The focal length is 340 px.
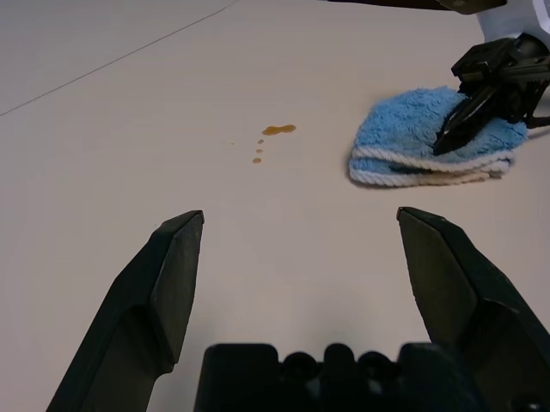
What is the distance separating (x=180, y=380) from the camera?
6.59 inches

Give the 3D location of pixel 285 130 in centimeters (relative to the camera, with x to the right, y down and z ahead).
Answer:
(1.0, -7.8, 34.2)

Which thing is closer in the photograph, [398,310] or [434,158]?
[398,310]

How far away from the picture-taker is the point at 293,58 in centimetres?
48.4

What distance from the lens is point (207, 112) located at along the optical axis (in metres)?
0.370

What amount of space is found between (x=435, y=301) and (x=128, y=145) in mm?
305

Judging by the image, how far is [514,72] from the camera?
258 mm

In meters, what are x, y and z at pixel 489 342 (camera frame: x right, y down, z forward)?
(0.048, 0.030, 0.076)

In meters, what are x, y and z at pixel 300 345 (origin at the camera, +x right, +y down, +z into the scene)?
(0.013, 0.074, 0.181)

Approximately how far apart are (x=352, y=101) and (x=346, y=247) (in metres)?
0.219

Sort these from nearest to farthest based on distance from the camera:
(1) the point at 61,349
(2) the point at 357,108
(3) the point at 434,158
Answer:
1. (1) the point at 61,349
2. (3) the point at 434,158
3. (2) the point at 357,108

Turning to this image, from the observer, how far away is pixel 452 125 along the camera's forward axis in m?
0.261

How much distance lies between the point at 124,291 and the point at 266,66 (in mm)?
440

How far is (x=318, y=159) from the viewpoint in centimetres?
30.6

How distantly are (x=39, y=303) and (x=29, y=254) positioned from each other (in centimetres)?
4.5

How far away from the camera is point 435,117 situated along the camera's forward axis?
27.2 centimetres

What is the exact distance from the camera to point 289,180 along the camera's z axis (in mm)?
284

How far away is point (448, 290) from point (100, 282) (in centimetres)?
19.8

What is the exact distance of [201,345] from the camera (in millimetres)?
181

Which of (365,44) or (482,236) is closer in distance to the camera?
(482,236)

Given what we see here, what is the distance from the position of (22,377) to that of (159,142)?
0.216 meters

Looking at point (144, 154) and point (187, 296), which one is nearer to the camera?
point (187, 296)

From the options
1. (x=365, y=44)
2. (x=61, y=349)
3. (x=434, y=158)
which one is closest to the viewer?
(x=61, y=349)
